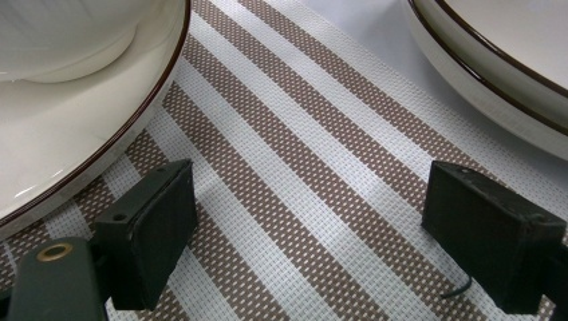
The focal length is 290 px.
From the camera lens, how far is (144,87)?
0.396 feet

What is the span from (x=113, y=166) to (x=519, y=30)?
18.7 cm

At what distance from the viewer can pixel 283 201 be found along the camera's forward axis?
104mm

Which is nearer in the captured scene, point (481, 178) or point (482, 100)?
point (481, 178)

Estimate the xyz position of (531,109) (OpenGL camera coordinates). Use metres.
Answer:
(0.073, 0.015, -0.086)

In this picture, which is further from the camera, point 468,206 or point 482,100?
point 482,100

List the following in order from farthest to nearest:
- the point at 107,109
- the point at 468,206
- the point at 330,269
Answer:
the point at 107,109 → the point at 330,269 → the point at 468,206

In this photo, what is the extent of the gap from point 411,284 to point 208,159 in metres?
0.083

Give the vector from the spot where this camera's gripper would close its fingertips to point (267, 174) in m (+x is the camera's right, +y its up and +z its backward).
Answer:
(-0.016, 0.002, 0.004)

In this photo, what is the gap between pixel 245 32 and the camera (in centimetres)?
14.7

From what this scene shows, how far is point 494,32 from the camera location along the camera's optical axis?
132 millimetres

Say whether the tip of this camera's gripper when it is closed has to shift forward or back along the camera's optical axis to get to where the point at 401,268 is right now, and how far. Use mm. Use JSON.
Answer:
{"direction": "back", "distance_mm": 20}

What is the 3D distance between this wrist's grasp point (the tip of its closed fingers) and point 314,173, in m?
0.005

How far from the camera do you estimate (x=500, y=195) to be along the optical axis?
0.067 metres

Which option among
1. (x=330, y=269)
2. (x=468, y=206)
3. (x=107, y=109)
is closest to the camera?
(x=468, y=206)

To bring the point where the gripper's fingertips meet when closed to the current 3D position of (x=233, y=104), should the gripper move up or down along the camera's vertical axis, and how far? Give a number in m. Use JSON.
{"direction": "up", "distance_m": 0.031}

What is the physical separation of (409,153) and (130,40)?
0.429ft

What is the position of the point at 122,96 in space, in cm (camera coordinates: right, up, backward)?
(-6.8, 2.7, -12.2)

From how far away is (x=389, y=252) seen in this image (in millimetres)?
96

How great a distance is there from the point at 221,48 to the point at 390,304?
128mm

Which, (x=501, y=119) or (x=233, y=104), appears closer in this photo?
(x=501, y=119)

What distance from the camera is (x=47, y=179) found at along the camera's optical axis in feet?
0.352

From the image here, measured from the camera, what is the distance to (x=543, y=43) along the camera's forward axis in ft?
0.431

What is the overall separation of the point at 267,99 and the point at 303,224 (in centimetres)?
5.7

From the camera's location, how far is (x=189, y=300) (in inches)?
3.50

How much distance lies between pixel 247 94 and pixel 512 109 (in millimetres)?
95

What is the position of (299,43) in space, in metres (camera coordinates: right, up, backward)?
(0.007, 0.058, -0.143)
